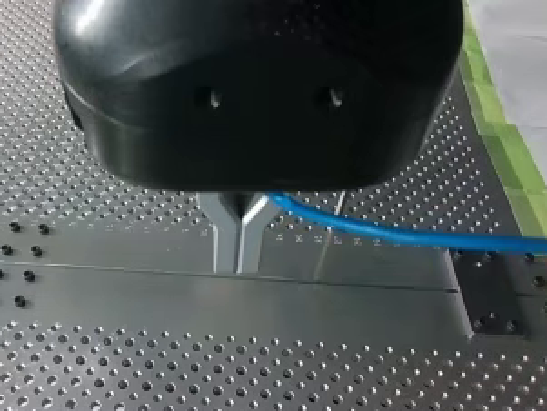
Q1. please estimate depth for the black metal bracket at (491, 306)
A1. around 20.5 in

